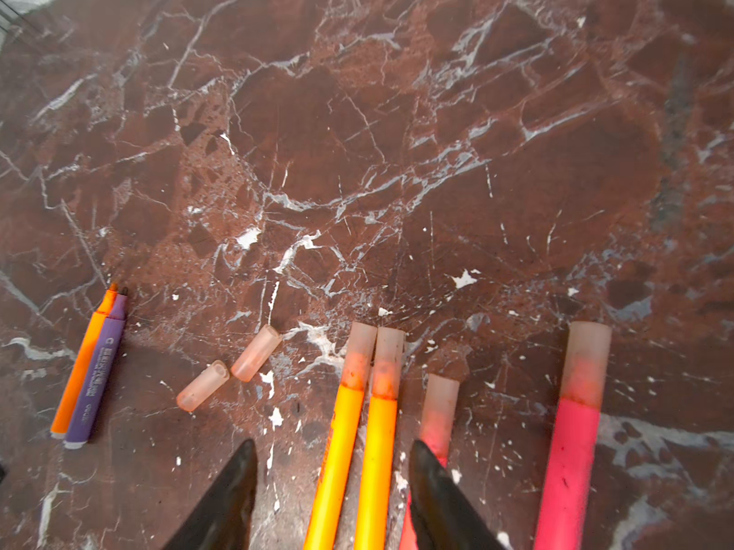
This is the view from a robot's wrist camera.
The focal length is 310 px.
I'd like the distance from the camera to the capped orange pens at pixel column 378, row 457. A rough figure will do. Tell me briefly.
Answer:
That's 0.16 meters.
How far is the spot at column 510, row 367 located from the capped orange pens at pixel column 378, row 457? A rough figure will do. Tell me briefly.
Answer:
It comes to 0.08 meters.
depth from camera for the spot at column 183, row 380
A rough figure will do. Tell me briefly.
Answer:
Around 0.22 meters.
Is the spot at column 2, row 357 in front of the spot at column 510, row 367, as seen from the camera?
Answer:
no
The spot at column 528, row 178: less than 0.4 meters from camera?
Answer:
yes
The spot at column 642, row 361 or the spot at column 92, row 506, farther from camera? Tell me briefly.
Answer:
The spot at column 92, row 506 is more distant.
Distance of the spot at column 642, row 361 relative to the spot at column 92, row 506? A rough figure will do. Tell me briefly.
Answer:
About 0.36 meters.
